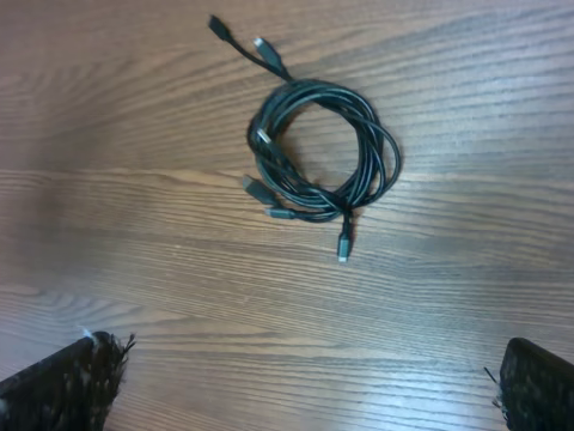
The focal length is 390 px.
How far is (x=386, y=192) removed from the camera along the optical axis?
329 millimetres

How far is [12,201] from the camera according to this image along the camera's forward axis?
55.9 centimetres

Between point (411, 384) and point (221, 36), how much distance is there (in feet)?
1.210

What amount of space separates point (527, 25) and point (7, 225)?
66.2cm

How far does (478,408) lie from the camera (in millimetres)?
320

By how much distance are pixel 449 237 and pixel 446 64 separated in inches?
5.44

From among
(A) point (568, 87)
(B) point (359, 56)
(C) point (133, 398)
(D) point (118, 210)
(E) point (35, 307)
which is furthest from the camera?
(E) point (35, 307)

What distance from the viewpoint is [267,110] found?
0.338 metres

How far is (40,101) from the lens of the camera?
50.5 cm

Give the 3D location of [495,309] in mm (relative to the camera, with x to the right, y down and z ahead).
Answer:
(170, 77, 303)

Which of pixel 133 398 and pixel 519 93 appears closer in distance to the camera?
pixel 519 93

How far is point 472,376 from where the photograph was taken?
0.318 m

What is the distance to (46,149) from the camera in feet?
1.683

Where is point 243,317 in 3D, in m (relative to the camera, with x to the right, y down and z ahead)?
(-0.045, 0.108, 0.416)

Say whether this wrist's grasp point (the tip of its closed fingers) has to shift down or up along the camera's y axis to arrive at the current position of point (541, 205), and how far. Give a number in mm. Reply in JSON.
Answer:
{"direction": "up", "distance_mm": 42}

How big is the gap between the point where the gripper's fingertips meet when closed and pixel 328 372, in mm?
312

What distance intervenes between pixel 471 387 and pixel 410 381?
52 mm

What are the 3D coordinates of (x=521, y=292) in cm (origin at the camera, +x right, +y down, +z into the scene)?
(18.6, 6.1, 29.2)

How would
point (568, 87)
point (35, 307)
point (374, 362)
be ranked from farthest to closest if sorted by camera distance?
point (35, 307), point (374, 362), point (568, 87)

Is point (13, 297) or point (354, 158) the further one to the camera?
point (13, 297)

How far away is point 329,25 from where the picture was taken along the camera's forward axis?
330mm

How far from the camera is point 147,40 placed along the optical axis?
0.417m

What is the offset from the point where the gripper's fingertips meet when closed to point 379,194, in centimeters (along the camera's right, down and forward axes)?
(7.2, -5.2, 23.0)

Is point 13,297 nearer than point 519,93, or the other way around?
point 519,93

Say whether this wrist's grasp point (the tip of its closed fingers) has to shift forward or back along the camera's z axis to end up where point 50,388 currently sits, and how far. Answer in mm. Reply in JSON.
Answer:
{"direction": "back", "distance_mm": 21}

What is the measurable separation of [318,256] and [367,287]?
5.4 cm

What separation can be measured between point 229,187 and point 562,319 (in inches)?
12.37
